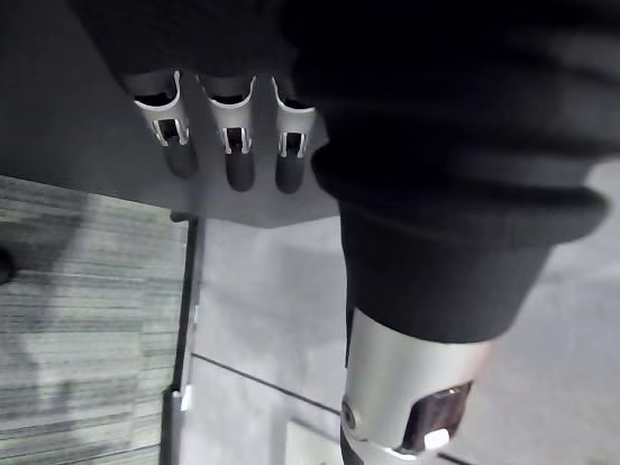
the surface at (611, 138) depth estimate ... 0.044 m
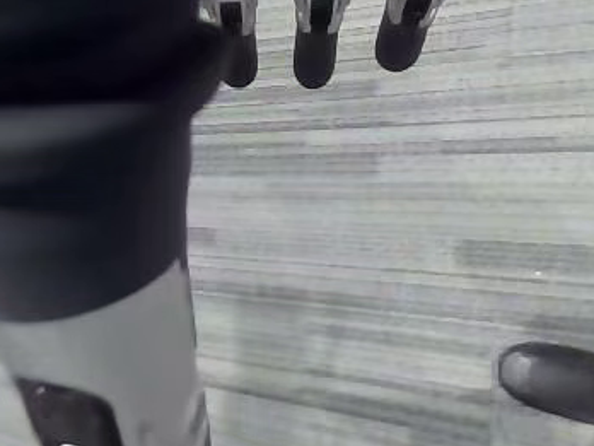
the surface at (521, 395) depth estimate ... 0.583 m
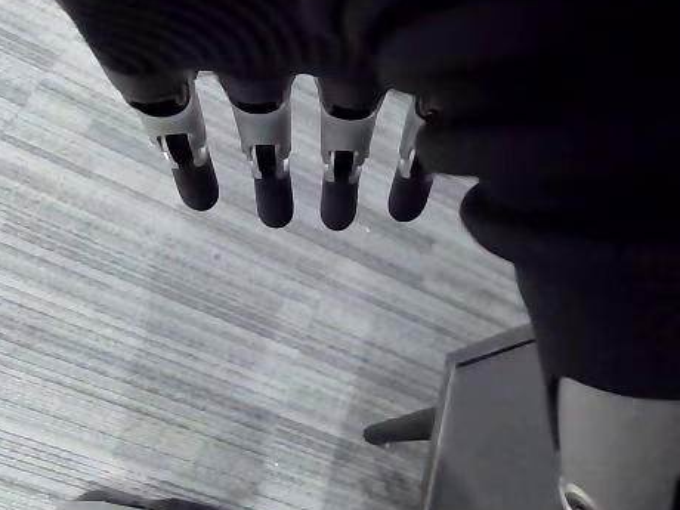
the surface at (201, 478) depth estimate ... 0.552 m
